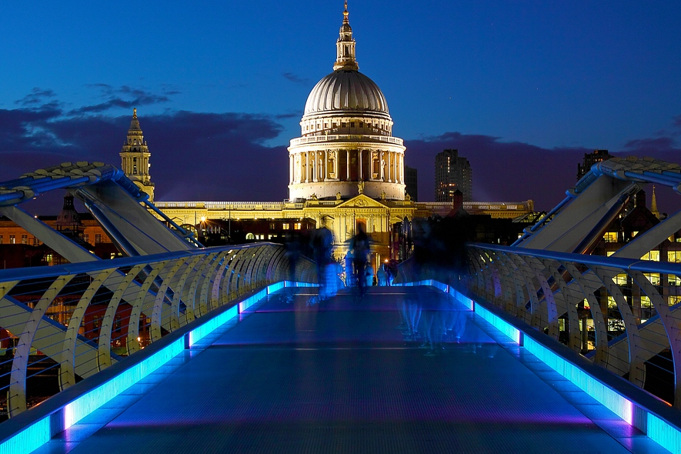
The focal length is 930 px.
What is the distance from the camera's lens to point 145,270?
12202mm

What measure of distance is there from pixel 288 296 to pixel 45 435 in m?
15.1

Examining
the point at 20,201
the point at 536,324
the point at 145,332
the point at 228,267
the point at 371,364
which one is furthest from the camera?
the point at 145,332

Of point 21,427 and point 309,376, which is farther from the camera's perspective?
point 309,376

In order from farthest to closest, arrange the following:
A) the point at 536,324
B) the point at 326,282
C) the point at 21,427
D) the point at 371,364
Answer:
1. the point at 326,282
2. the point at 536,324
3. the point at 371,364
4. the point at 21,427

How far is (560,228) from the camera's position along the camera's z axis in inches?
748

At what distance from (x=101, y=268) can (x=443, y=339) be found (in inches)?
203

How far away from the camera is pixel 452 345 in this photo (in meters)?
10.9

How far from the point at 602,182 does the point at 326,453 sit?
13978 millimetres

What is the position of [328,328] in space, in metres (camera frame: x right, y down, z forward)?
(-0.16, 1.44, 13.10)

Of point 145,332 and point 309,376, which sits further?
point 145,332

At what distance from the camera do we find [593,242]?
753 inches

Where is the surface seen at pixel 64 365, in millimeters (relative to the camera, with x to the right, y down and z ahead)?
(-2160, 1081, 7287)

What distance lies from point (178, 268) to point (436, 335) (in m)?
3.42

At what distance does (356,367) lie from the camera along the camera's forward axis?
921cm

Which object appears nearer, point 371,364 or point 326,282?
point 371,364

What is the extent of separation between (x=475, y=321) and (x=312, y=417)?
24.9ft

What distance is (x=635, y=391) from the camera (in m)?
6.61

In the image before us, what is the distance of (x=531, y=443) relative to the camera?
600 centimetres

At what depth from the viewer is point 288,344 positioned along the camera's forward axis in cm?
1123

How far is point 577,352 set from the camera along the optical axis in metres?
9.03

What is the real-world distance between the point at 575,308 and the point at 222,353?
3891 mm

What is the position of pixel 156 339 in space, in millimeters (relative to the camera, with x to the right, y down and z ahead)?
(-2073, 1271, 10496)
